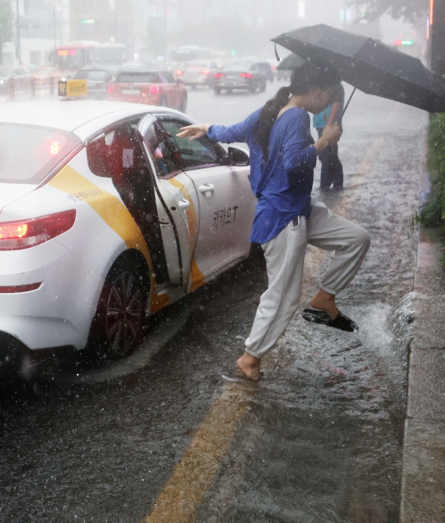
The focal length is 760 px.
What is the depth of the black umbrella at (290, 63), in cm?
941.4
